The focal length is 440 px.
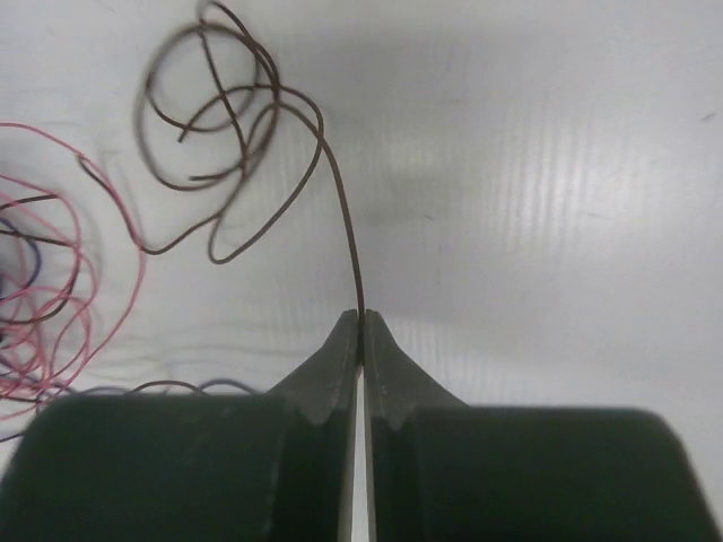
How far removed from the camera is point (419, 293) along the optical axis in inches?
7.18

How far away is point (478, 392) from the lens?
0.614 ft

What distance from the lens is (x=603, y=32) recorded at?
14.9 centimetres

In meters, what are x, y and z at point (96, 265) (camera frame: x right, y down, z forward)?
(-0.129, -0.003, 0.208)

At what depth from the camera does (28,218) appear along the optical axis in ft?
0.684

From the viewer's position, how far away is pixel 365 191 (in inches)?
6.96

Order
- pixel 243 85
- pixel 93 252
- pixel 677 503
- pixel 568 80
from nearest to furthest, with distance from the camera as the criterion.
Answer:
pixel 677 503 < pixel 568 80 < pixel 243 85 < pixel 93 252

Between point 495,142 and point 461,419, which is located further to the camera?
point 495,142

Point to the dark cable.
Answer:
(353, 243)

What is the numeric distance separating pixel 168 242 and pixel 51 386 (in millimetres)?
112

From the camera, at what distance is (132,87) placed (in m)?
0.184

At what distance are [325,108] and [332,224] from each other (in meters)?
0.045

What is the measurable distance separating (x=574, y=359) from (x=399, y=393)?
12.3cm

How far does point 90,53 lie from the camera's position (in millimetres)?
184

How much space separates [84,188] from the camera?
0.200 metres

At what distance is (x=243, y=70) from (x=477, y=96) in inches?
3.62

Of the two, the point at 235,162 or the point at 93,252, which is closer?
the point at 235,162

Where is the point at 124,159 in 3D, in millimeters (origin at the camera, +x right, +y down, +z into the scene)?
(-107, -49, 193)
